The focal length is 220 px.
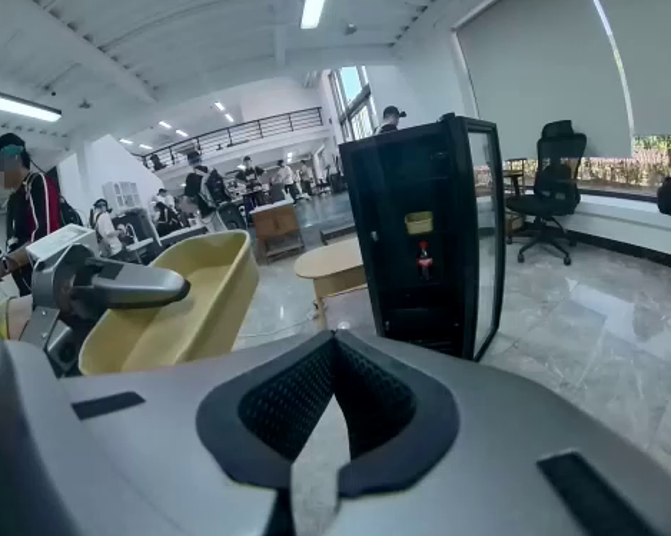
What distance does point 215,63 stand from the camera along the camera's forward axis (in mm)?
1795

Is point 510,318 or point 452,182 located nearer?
point 452,182

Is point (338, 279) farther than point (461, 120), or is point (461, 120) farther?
point (338, 279)

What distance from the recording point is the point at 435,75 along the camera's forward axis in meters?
1.892

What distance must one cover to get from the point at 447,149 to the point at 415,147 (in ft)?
0.337

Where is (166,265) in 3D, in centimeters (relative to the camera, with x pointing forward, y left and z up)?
(17.5, 15.9, -0.2)

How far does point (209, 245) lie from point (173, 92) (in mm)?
3655

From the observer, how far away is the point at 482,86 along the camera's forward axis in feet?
5.005

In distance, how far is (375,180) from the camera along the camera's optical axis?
669mm

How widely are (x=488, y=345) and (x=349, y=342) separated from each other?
116.5cm

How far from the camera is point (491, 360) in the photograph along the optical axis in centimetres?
85.6

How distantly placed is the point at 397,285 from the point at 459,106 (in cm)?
246.5

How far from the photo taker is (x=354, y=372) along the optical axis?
95mm

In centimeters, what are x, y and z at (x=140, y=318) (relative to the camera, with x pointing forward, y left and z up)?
(15.1, 16.6, -5.0)

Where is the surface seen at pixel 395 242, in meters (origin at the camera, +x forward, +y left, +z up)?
(0.785, -0.224, 0.093)

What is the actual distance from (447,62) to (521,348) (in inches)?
113.93

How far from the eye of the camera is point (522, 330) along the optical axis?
919mm

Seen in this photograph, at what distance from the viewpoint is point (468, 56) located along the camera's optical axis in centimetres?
143.4

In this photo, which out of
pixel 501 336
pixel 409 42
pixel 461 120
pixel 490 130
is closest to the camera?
pixel 461 120

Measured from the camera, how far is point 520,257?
1414mm

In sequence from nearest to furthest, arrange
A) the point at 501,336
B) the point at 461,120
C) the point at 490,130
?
the point at 461,120 → the point at 490,130 → the point at 501,336

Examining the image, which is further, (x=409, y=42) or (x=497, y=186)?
(x=409, y=42)

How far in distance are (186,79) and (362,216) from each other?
341.5 centimetres
